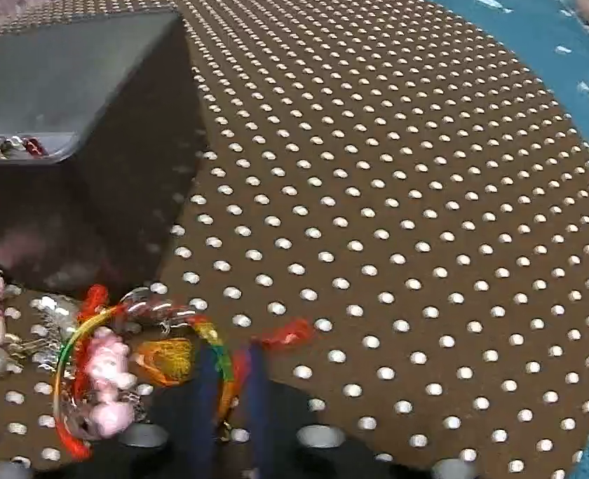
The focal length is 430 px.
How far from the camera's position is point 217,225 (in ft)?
0.550

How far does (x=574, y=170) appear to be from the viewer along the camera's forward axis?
18.8 centimetres

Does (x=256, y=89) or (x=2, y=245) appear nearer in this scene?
(x=2, y=245)

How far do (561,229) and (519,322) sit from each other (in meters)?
0.055

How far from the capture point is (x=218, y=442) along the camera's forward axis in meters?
0.116

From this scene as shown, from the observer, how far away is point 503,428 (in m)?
0.116

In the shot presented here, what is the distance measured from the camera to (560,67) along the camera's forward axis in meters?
0.823

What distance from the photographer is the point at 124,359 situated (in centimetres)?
12.8

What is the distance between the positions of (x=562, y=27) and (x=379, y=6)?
3.546 ft

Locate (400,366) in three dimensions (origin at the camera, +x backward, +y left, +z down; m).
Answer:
(-0.131, -0.035, 0.040)

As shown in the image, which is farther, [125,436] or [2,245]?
[2,245]

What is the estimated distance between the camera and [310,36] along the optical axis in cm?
26.8

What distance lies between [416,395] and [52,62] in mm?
202

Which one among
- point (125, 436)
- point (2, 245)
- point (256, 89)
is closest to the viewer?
point (125, 436)

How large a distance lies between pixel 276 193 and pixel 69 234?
89 millimetres

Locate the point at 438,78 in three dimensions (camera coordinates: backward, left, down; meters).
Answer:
(-0.237, -0.088, -0.095)

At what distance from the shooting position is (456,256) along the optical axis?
6.19 inches
